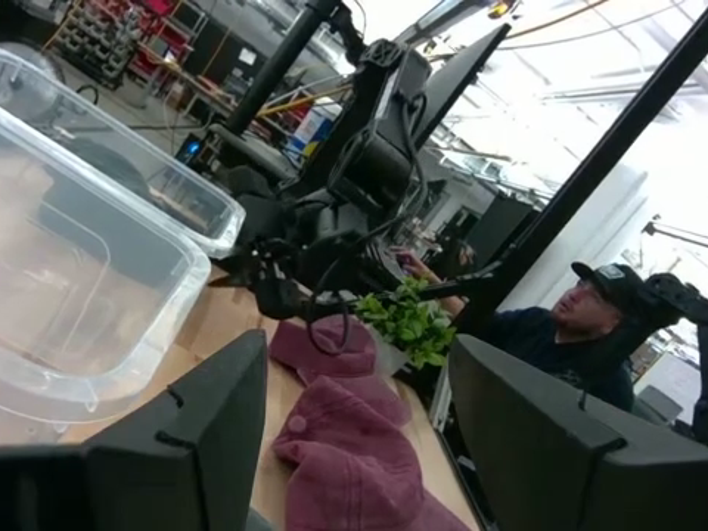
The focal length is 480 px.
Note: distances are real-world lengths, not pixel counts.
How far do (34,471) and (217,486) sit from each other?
37 millimetres

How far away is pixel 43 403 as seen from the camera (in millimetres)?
161

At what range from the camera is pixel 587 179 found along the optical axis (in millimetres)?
769

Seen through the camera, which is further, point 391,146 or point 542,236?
point 542,236

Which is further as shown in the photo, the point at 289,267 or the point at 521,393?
the point at 289,267

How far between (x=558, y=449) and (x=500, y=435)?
0.016 metres

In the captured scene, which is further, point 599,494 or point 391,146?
point 391,146

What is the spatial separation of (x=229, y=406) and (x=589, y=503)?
51 mm

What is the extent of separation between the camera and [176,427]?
0.201ft

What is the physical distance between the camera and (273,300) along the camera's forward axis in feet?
1.668

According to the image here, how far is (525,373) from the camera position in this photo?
86mm

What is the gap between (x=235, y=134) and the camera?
40.05 inches

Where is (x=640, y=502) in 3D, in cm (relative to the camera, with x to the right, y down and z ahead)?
(3.2, 2.7, 5.5)

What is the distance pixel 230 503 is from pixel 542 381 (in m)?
0.055

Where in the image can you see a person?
(583, 319)

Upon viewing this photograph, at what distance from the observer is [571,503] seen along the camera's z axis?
0.218 ft

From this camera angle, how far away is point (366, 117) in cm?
66.0

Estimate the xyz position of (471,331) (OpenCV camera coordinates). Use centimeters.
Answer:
(20.0, 11.4, 83.9)
